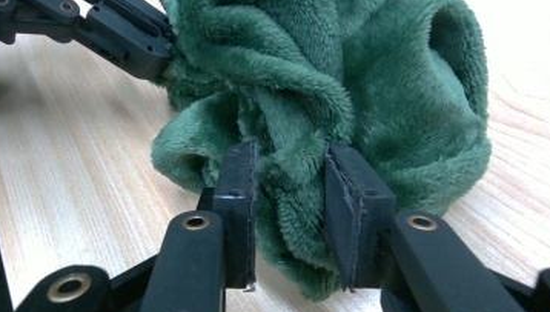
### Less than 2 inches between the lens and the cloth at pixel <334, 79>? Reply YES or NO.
NO

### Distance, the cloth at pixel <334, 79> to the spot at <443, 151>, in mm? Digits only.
38

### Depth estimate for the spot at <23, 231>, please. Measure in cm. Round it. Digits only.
16

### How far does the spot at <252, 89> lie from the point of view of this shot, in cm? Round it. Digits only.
10

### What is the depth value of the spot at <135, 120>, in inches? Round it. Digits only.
8

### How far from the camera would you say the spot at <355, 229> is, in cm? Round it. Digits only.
7

